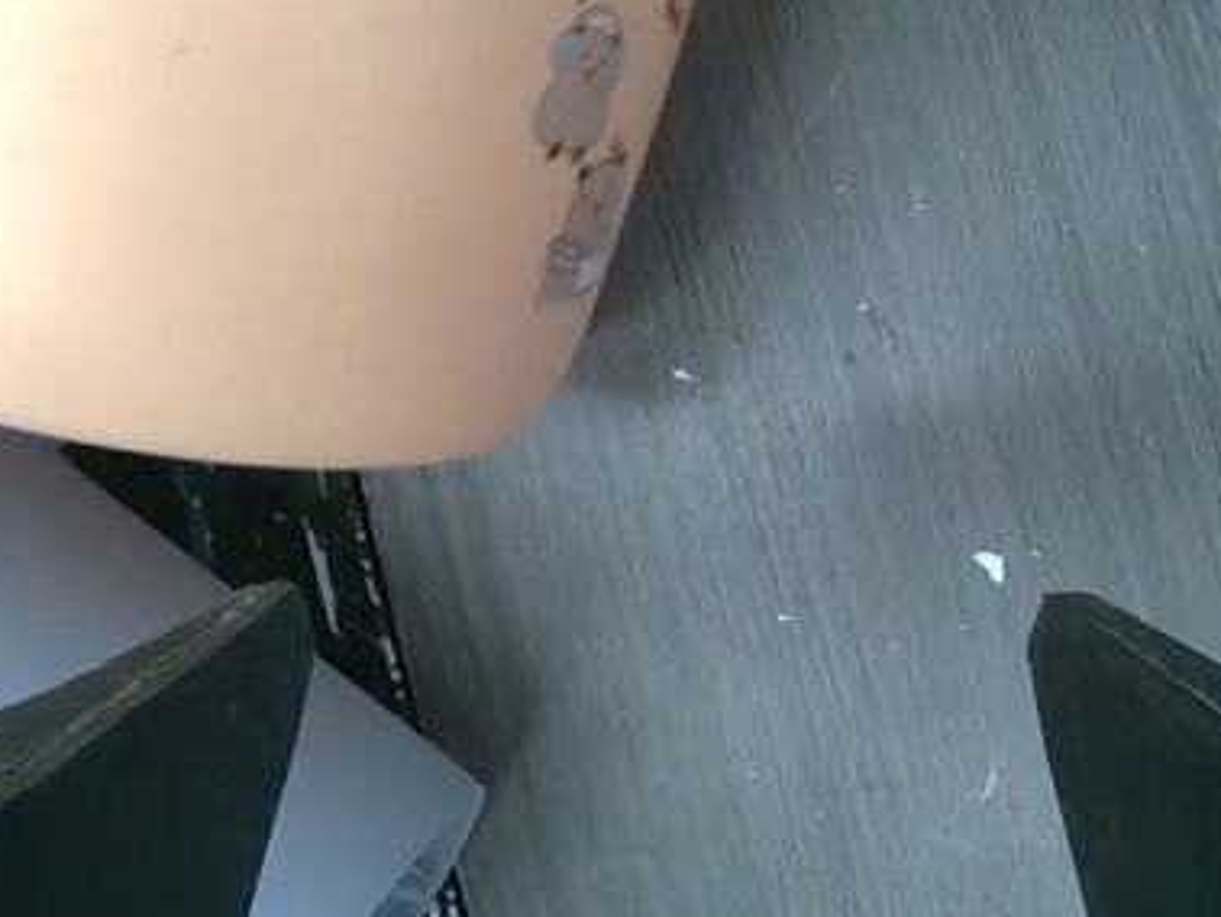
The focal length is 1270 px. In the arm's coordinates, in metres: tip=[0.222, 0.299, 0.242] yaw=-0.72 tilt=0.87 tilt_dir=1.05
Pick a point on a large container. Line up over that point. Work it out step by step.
Large container: pixel (172, 56)
Where the gripper would land: (857, 504)
Error right in the image ≈ -0.092 m
Error up in the image ≈ 0.082 m
Image right, in the arm's axes = (cos(yaw), sin(yaw)) = (cos(-0.72), sin(-0.72)) = (0.752, -0.659)
Image up, in the arm's axes = (-sin(yaw), cos(yaw)) = (0.659, 0.752)
Move = error right × image right + error up × image up = -0.092 × (0.752, -0.659) + 0.082 × (0.659, 0.752) = (-0.015, 0.122) m
Goal = tip + move = (0.222, 0.299) + (-0.015, 0.122) = (0.207, 0.421) m
Length of the move = √((-0.015)² + 0.122²) = 0.123 m
Lined up before moving (within 0.02 m)? 0.123 ≥ 0.02, so no
